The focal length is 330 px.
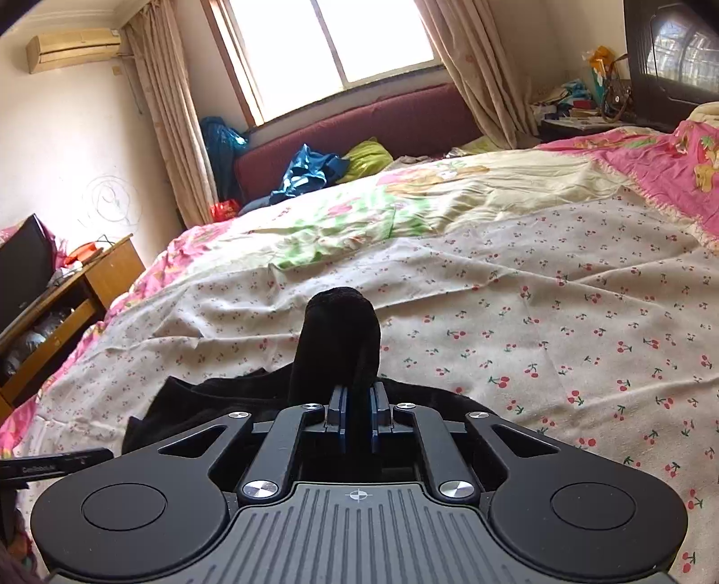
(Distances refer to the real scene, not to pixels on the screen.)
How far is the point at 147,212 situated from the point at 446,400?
8.179ft

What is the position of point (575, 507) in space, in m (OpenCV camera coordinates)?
(0.040, 0.036, 0.044)

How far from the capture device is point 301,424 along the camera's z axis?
8.4 centimetres

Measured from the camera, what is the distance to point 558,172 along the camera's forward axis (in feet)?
1.888

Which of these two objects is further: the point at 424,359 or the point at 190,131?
the point at 190,131

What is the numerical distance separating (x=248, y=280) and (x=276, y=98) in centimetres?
213.2

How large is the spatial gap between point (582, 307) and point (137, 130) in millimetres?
2790

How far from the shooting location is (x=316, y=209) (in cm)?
94.0

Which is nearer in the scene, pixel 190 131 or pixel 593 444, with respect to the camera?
pixel 593 444

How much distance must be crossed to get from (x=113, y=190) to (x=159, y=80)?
910mm

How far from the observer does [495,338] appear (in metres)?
0.303

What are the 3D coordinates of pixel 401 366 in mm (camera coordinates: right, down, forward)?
(38, 52, 307)

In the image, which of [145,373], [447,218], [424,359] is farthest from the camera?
[447,218]

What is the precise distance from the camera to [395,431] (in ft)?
0.293

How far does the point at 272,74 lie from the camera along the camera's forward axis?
1.945 metres

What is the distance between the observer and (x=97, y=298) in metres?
1.164

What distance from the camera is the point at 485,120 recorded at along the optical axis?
5.075 ft

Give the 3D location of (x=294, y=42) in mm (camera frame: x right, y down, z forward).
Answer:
(-467, -1899, 1788)

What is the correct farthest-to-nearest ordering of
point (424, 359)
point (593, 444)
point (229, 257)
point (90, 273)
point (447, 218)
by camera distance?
point (90, 273), point (229, 257), point (447, 218), point (424, 359), point (593, 444)

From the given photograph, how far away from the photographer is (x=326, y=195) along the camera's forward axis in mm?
1042

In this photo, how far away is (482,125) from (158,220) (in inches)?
88.60

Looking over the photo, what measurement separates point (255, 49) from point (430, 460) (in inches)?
108.43

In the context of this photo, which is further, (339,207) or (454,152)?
(454,152)
